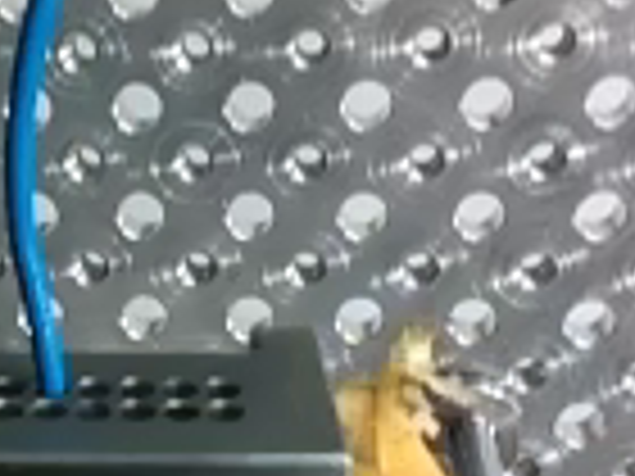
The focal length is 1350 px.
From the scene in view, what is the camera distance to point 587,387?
260mm

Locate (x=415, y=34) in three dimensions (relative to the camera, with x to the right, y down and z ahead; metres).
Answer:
(0.016, -0.034, 0.239)

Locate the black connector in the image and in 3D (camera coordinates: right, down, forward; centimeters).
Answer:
(83, 423), at (-2.0, 1.6, 11.7)

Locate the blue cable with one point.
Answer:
(24, 97)

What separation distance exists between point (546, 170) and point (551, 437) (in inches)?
2.03

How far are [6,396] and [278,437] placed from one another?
0.025 m

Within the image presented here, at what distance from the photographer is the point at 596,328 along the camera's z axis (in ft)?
0.842

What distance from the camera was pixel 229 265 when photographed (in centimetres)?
25.2

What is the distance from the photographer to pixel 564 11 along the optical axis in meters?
0.238

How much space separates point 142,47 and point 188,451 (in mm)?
137

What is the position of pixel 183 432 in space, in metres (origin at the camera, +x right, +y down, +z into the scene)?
(-0.011, 0.017, 0.117)

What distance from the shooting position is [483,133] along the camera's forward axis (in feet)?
0.803

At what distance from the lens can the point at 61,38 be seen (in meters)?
0.239

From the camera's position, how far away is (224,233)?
25.0cm

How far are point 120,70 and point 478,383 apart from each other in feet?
0.288

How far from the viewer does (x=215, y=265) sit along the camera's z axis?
0.253m
